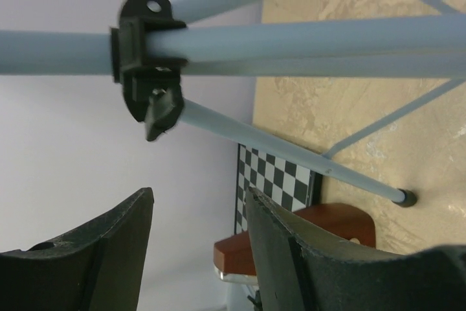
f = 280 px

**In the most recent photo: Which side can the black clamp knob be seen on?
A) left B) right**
A

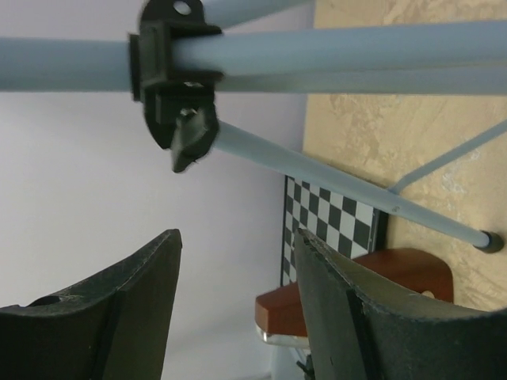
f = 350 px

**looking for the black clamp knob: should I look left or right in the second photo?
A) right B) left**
B

